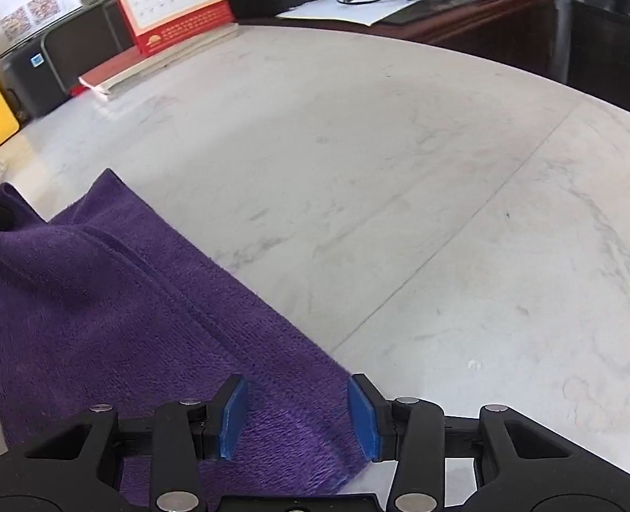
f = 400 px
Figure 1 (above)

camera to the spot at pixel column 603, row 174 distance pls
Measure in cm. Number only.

23.9

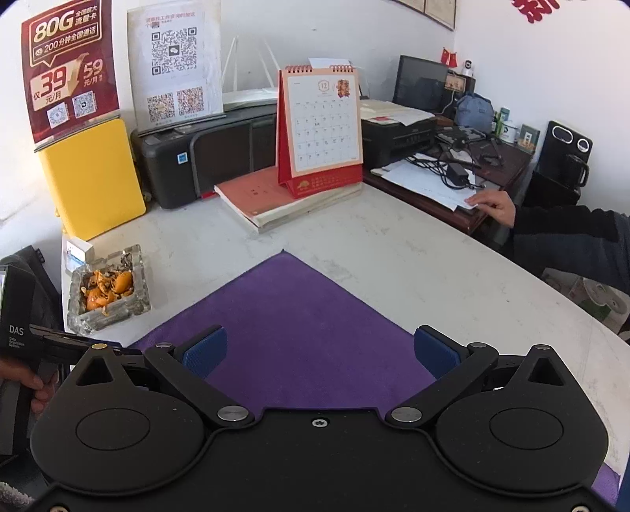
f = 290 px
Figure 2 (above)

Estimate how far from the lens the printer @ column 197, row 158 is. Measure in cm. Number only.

54.8

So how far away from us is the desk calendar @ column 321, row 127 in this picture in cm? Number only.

52.3

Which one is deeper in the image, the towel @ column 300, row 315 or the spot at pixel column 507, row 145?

spot at pixel column 507, row 145

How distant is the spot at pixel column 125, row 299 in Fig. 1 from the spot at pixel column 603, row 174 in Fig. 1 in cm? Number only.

33.7

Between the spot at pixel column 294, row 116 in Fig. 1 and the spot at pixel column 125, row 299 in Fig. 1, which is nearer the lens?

spot at pixel column 125, row 299 in Fig. 1

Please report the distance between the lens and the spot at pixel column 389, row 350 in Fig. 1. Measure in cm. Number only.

18.3

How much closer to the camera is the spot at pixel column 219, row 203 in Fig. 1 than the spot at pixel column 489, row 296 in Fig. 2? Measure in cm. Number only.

12.7

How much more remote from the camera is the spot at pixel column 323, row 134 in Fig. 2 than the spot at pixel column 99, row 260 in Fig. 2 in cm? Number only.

13.2

